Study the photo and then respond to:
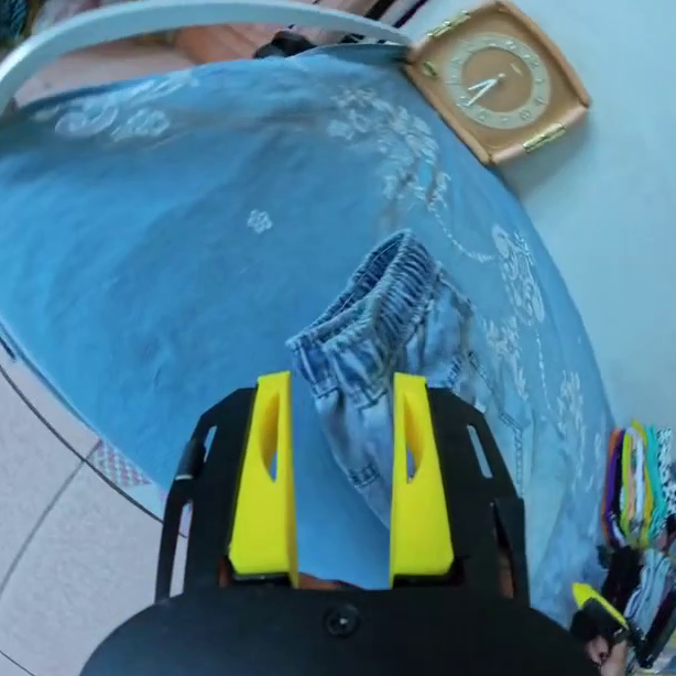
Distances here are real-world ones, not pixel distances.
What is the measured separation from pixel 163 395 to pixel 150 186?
0.20 m

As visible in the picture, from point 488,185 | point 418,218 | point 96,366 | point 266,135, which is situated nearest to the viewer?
point 96,366

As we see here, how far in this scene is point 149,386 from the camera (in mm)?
213

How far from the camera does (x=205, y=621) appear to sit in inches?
1.50

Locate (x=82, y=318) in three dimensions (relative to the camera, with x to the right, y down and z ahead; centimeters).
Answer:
(-20.0, -2.3, 19.6)

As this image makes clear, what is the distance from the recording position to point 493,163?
87.4 cm

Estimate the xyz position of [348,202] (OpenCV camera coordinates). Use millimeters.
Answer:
(14, -190, 415)

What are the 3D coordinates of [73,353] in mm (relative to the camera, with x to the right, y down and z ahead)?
(-205, 4, 189)

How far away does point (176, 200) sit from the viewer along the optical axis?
0.27 meters

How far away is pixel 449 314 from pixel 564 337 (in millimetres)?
811

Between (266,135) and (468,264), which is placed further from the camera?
(468,264)

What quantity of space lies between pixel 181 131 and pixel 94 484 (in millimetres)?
903

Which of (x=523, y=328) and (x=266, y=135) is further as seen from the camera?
(x=523, y=328)

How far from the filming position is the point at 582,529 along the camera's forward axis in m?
0.69

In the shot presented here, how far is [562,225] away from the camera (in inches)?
37.21

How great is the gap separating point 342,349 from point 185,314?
13.6 cm

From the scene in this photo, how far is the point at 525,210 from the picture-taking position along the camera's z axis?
1.00 metres

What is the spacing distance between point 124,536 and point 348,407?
902mm

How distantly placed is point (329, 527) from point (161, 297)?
25.8cm

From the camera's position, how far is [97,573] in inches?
21.82

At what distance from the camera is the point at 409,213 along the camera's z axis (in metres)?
0.50

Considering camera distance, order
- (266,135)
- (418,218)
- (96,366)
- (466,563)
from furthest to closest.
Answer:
(418,218)
(266,135)
(96,366)
(466,563)

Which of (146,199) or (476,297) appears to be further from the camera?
(476,297)
